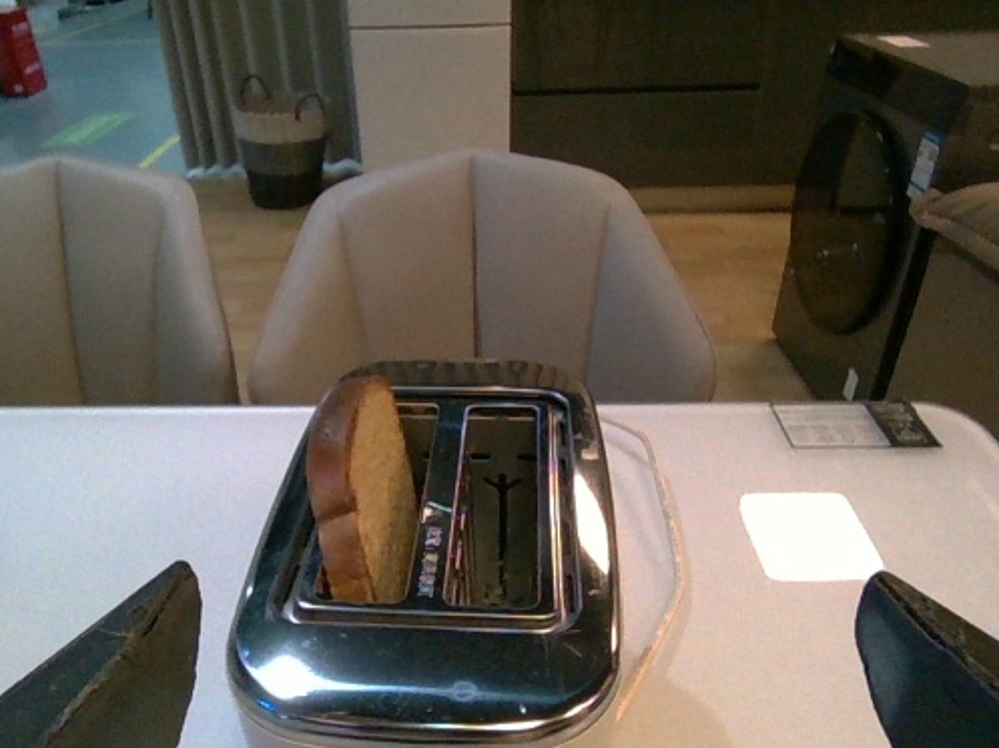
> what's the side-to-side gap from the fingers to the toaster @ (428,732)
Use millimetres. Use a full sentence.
For the fingers to line up with the toaster @ (428,732), the hand should shift 19 millimetres to the left.
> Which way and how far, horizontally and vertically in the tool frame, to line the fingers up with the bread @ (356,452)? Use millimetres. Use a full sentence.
The sideways and vertical offset from the gripper's axis to the bread @ (356,452) is 53 millimetres to the left and 112 millimetres down.
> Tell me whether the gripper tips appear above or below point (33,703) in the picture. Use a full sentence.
In the picture, the gripper tips are above point (33,703).
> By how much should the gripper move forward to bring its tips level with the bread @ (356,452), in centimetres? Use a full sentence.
The forward offset of the bread @ (356,452) from the gripper's fingertips along the approach axis is 20.7 centimetres.
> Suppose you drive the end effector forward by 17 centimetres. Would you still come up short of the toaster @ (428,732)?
nope
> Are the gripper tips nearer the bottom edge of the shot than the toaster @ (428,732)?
Nope.
